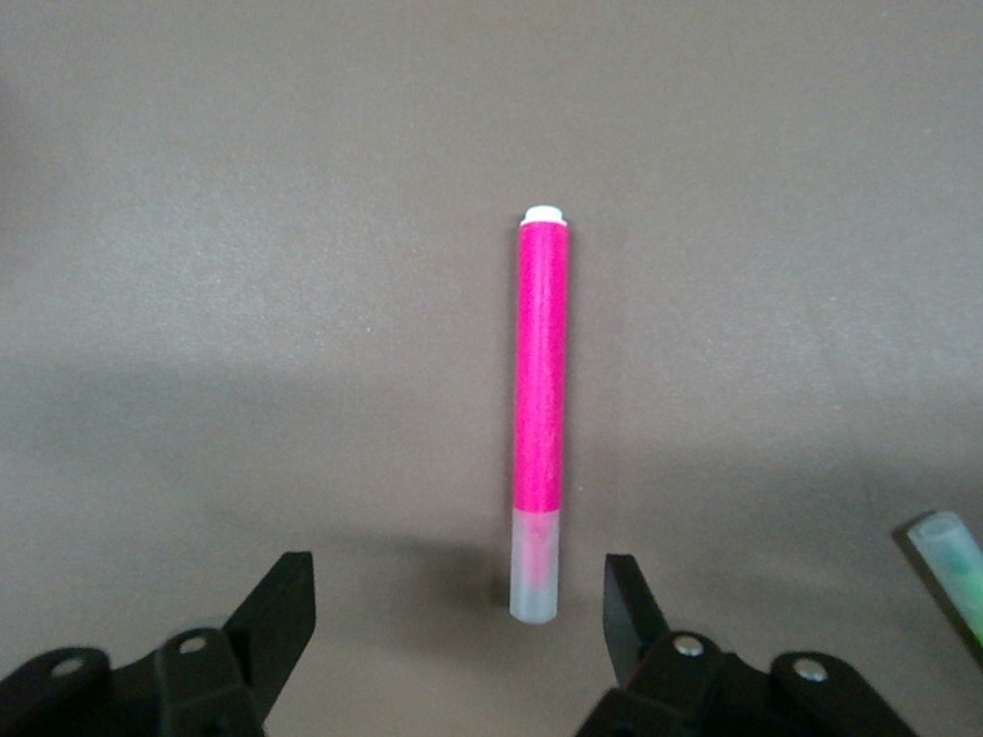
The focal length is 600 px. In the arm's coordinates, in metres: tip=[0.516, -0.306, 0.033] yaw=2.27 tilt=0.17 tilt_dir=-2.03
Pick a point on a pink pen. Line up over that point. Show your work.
Pink pen: pixel (538, 418)
Going straight down, the gripper lands at: (472, 567)
Offset right in the picture ≈ 0.023 m
Offset up in the picture ≈ 0.050 m
Picture right, in the arm's axes = (cos(yaw), sin(yaw)) = (cos(2.27), sin(2.27)) = (-0.644, 0.765)
Picture up, in the arm's axes = (-sin(yaw), cos(yaw)) = (-0.765, -0.644)
Move = offset right × picture right + offset up × picture up = 0.023 × (-0.644, 0.765) + 0.050 × (-0.765, -0.644) = (-0.053, -0.015) m
Target = tip + move = (0.516, -0.306) + (-0.053, -0.015) = (0.463, -0.321) m
Length of the move = √((-0.053)² + (-0.015)²) = 0.055 m
Lined up already (within 0.02 m)? 0.055 ≥ 0.02, so no
